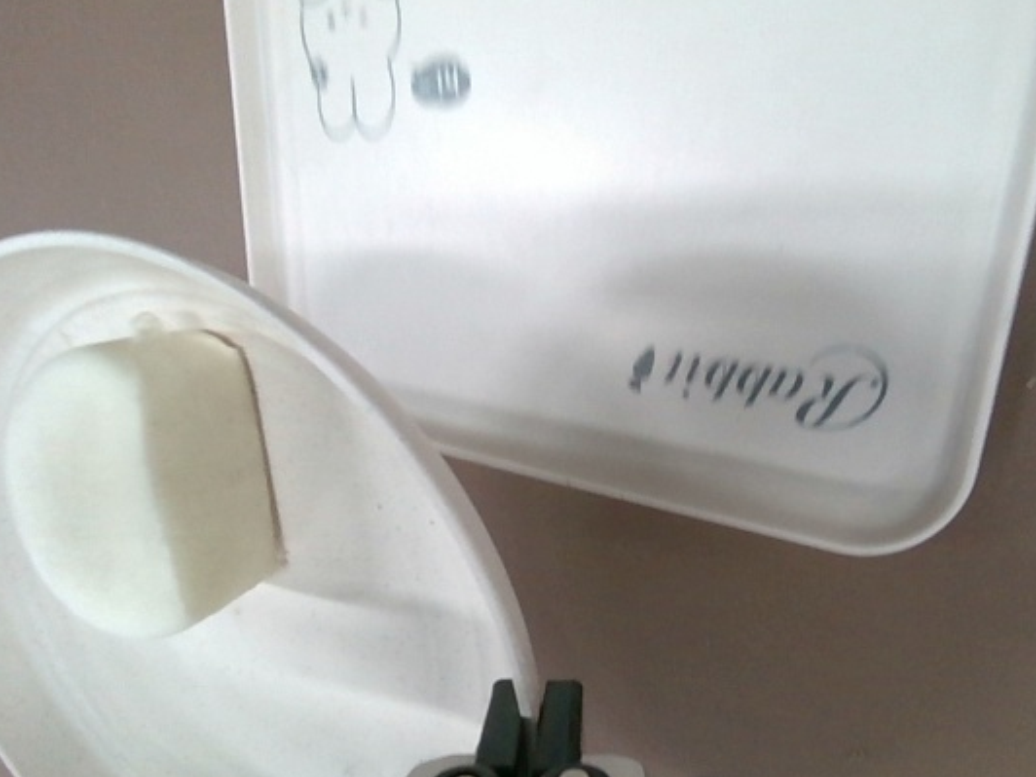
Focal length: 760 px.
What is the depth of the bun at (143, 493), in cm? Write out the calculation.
Actual span ≈ 5.9 cm
Edge pixels: (106, 343), (178, 632)
Span in the image = √((178 − 106)² + (632 − 343)²) = 298 px
Depth = focal length × actual span / span in the image = 760 × 5.9 / 298 = 15.0 cm
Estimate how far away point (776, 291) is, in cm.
23.8
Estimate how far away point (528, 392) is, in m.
0.294
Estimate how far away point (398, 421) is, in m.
0.145
